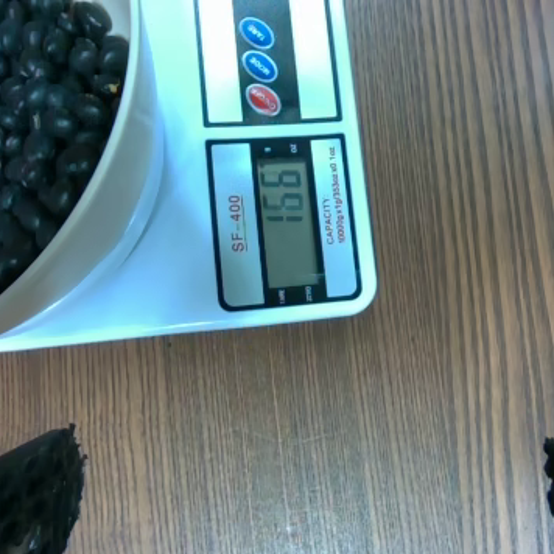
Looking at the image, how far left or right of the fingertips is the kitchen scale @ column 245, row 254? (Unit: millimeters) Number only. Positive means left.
+32
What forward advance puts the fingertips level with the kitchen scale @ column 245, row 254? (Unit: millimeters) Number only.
112
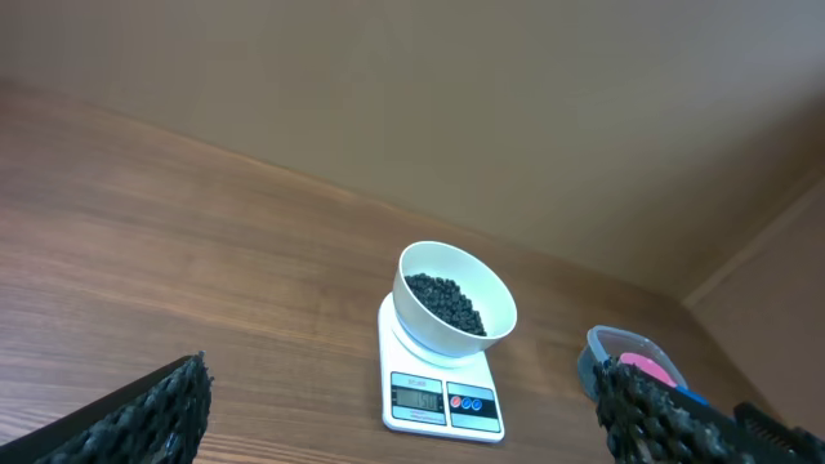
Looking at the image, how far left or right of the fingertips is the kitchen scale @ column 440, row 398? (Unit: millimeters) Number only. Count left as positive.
-30
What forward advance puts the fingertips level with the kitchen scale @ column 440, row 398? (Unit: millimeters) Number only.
280
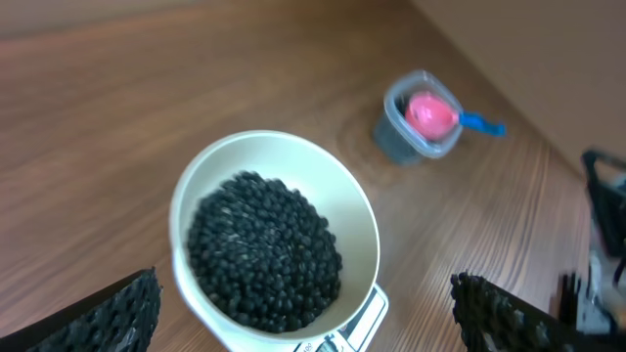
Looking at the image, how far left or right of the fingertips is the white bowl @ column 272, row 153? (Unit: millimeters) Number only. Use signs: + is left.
+38
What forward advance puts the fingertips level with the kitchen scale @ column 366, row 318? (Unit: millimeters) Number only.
162
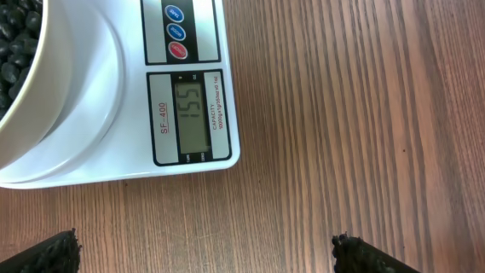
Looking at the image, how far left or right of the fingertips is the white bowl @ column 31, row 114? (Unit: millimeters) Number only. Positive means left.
+83
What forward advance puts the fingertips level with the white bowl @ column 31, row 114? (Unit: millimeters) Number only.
49
